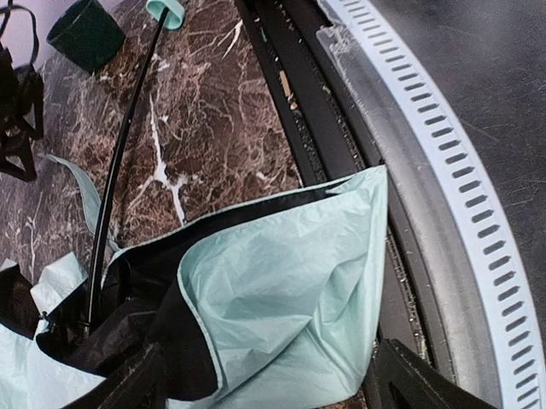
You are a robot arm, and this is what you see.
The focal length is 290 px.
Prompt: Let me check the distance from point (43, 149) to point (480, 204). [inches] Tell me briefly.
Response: Roughly 19.7 inches.

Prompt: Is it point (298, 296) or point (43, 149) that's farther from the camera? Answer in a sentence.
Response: Point (43, 149) is the farther one.

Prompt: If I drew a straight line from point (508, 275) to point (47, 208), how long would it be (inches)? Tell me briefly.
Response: Close to 17.7 inches.

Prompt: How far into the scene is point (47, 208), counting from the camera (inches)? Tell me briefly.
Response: Approximately 11.4 inches.

